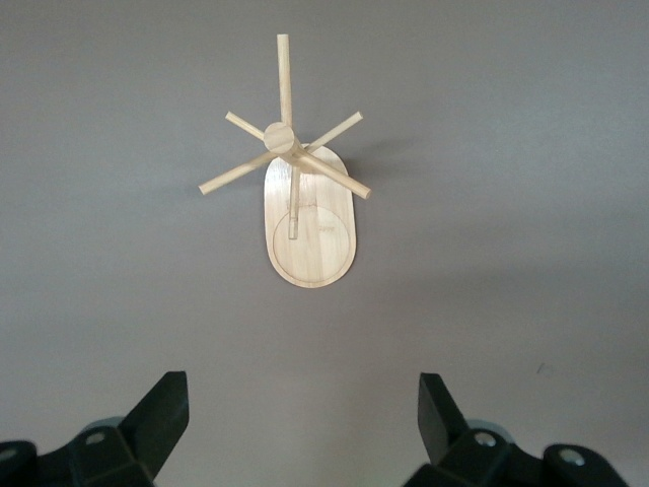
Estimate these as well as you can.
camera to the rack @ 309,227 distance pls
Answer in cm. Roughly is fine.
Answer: 60 cm
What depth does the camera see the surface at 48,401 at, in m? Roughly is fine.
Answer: 0.66 m
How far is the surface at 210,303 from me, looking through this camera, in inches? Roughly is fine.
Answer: 25 in
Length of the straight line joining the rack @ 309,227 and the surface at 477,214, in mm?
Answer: 259 mm
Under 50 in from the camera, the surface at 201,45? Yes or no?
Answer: Yes
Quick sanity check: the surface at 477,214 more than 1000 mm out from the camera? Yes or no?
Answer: No
